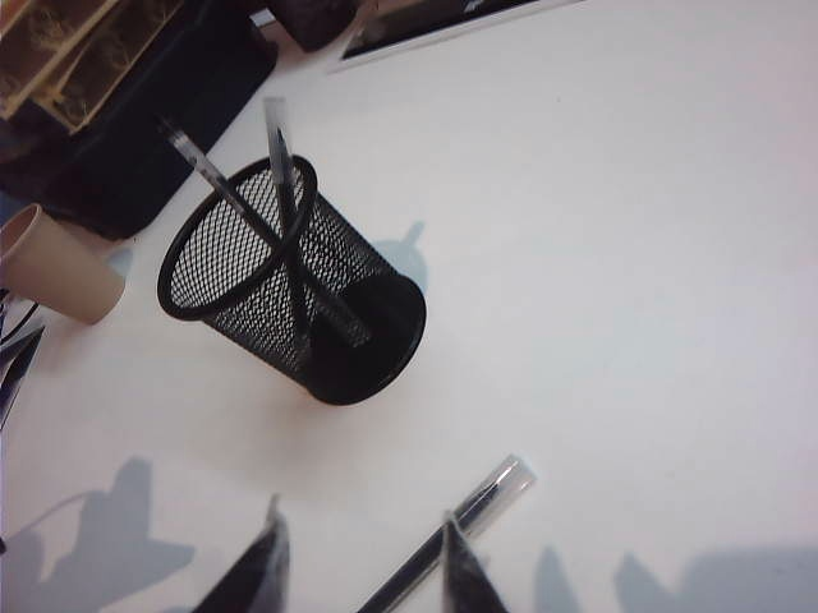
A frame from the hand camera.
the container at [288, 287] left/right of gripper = left
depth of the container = 9.5 in
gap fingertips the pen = 5.6 in
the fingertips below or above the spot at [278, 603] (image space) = above
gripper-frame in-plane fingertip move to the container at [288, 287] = left by 1.9 in, down by 1.5 in
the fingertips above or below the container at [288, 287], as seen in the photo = below
